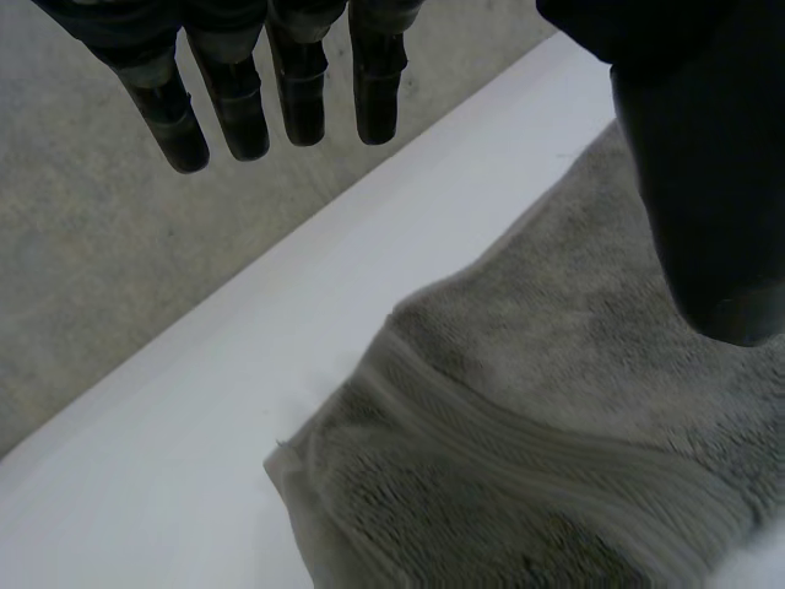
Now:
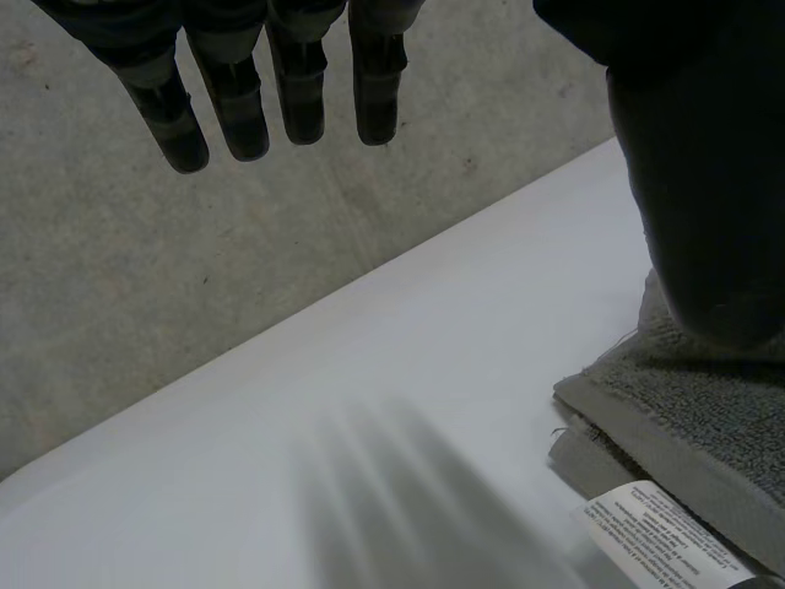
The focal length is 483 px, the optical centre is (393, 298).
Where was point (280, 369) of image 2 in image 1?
[267, 300]
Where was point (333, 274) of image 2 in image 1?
[294, 210]
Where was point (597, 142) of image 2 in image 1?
[527, 52]
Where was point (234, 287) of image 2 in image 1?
[200, 235]
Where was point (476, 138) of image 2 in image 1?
[413, 57]
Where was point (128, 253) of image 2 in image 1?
[84, 213]
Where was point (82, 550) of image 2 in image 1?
[122, 481]
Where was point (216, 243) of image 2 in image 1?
[174, 192]
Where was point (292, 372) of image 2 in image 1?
[280, 299]
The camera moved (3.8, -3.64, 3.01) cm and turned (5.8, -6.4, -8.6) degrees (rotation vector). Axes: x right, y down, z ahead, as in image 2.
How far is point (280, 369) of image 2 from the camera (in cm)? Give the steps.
Match in image 1: (267, 300)
Lens distortion: small
Corrected for the turn = (267, 300) rotated by (-5.8, 6.4, 8.6) degrees = (320, 334)
Parallax in x = 320 - 280 = 40 px
Pixels from centre = 320 - 393 = -73 px
Depth = (focal length * move right - pixels from centre * move ahead) / parallax = (483 * 3.8 - (-73) * 3.01) / 40 = (1835.4 - (-219.73)) / 40 = 2055.13 / 40 = 51.4 cm
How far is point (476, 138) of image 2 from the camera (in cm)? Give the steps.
Match in image 1: (413, 57)
Lens distortion: small
Corrected for the turn = (413, 57) rotated by (-5.8, 6.4, 8.6) degrees = (497, 122)
Parallax in x = 497 - 476 = 21 px
Pixels from centre = 497 - 393 = 104 px
Depth = (focal length * move right - pixels from centre * move ahead) / parallax = (483 * 3.8 - 104 * 3.01) / 21 = (1835.4 - 313.04) / 21 = 1522.36 / 21 = 72.5 cm
